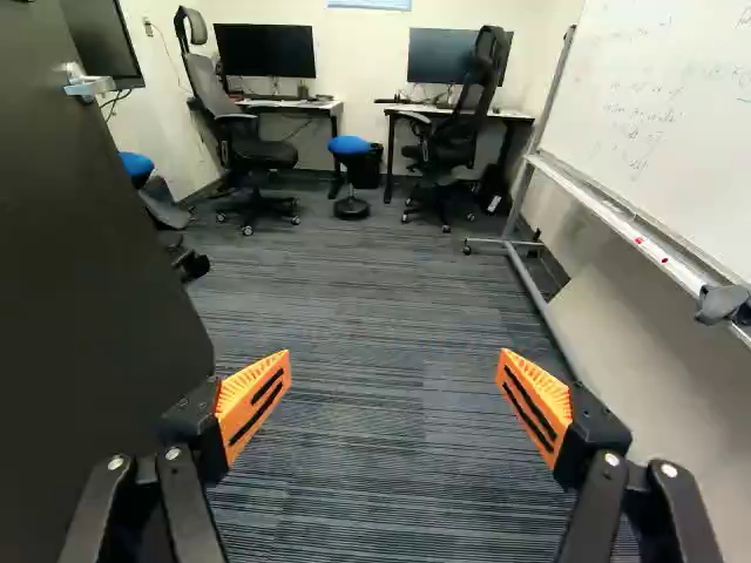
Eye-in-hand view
**Question:** Say the depth of the monitor at (254, 49). Use cm. Digits only.
**Answer:** 232

**Question:** How much is the distance from the whiteboard at (650, 116) to the monitor at (254, 49)? Use cm. Digits only.
**Answer:** 285

**Question:** I need the length of the monitor at (254, 49). Use cm. Digits only.
**Answer:** 81

